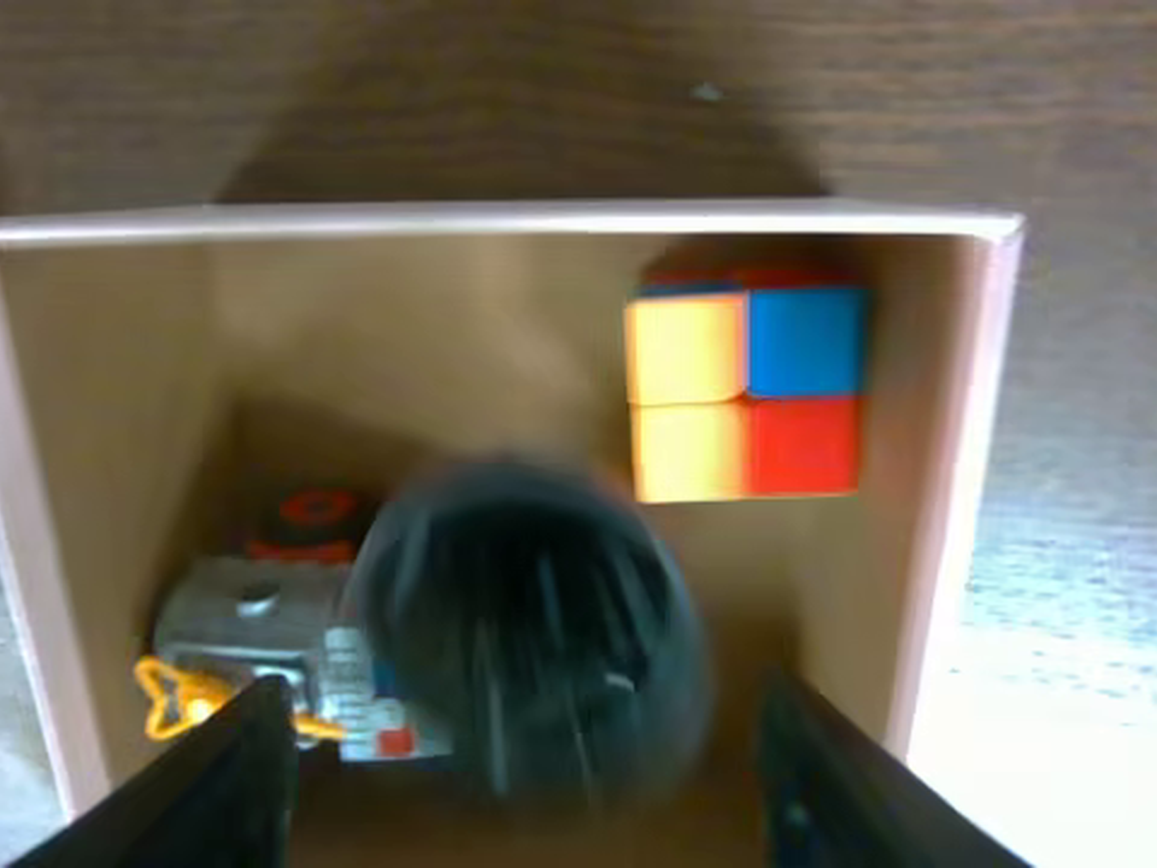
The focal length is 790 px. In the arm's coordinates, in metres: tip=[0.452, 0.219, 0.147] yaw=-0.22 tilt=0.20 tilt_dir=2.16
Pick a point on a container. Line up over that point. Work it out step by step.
Container: at (203, 350)
Going straight down, the gripper lands at: (579, 404)
Gap right in the picture ≈ -0.113 m
Gap up in the picture ≈ 0.016 m
Picture right, in the arm's axes = (cos(yaw), sin(yaw)) = (cos(-0.22), sin(-0.22)) = (0.976, -0.218)
Picture up, in the arm's axes = (-sin(yaw), cos(yaw)) = (0.218, 0.976)
Move = gap right × picture right + gap up × picture up = -0.113 × (0.976, -0.218) + 0.016 × (0.218, 0.976) = (-0.107, 0.040) m
New position = tip + move = (0.452, 0.219) + (-0.107, 0.040) = (0.345, 0.259) m
Length of the move = √((-0.107)² + 0.040²) = 0.114 m
Already lined up (within 0.02 m)? 0.114 ≥ 0.02, so no
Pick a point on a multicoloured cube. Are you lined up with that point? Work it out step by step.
Multicoloured cube: at (743, 338)
Going straight down, the gripper lands at: (579, 404)
Gap right in the picture ≈ 0.039 m
Gap up in the picture ≈ 0.030 m
Picture right, in the arm's axes = (cos(yaw), sin(yaw)) = (cos(-0.22), sin(-0.22)) = (0.976, -0.218)
Picture up, in the arm's axes = (-sin(yaw), cos(yaw)) = (0.218, 0.976)
Move = gap right × picture right + gap up × picture up = 0.039 × (0.976, -0.218) + 0.030 × (0.218, 0.976) = (0.045, 0.021) m
New position = tip + move = (0.452, 0.219) + (0.045, 0.021) = (0.497, 0.240) m
Length of the move = √(0.045² + 0.021²) = 0.050 m
Lined up (within 0.02 m)? 0.050 ≥ 0.02, so no
